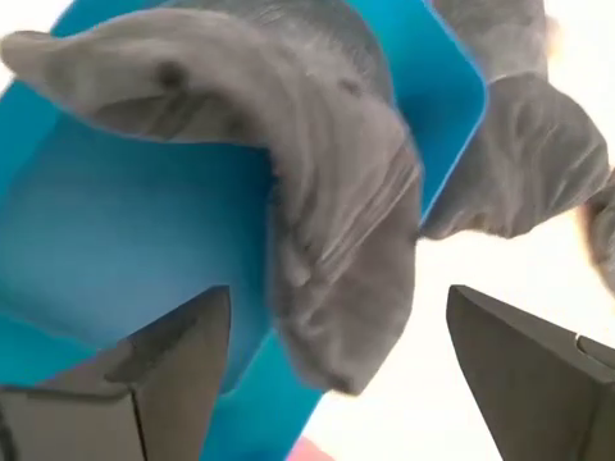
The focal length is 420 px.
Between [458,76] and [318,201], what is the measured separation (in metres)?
0.153

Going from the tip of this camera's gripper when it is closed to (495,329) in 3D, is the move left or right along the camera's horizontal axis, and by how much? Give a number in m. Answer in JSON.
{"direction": "right", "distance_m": 0.029}

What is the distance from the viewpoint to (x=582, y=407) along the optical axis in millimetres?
63

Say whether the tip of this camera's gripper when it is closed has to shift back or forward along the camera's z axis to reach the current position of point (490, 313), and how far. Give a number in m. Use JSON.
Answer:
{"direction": "back", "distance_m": 0.023}

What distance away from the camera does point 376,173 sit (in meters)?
0.165

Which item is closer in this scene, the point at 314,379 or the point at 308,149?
the point at 308,149

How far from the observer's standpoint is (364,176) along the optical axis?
0.533 ft

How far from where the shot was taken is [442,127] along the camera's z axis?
258 mm

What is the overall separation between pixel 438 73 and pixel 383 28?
1.71 inches

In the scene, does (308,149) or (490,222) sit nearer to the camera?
(308,149)

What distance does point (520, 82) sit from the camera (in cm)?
28.0

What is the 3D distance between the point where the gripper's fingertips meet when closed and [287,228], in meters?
0.053

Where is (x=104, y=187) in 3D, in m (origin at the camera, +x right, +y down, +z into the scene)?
(-0.109, -0.023, 0.221)

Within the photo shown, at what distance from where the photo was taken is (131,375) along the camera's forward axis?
0.061 metres

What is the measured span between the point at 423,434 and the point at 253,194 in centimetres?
26.8

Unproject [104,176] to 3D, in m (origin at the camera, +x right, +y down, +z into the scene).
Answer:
(-0.109, -0.029, 0.220)

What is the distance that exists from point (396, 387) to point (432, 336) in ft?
0.172

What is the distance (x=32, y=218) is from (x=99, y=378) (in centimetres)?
18.6

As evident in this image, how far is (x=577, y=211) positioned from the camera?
1.375ft

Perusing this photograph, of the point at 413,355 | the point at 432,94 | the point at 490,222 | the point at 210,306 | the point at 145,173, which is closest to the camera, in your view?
the point at 210,306

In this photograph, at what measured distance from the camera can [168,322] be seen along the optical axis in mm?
82

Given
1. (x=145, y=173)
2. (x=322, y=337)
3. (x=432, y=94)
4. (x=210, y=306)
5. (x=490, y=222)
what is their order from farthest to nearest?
(x=490, y=222) → (x=432, y=94) → (x=145, y=173) → (x=322, y=337) → (x=210, y=306)

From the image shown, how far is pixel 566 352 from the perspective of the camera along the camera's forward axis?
0.225ft

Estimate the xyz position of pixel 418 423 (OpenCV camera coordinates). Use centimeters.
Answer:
(9.6, 16.8, 35.9)

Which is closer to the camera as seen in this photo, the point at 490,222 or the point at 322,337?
the point at 322,337

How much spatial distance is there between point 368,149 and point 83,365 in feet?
0.414

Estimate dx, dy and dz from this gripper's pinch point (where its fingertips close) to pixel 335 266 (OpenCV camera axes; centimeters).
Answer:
(0.1, -0.6, 5.4)
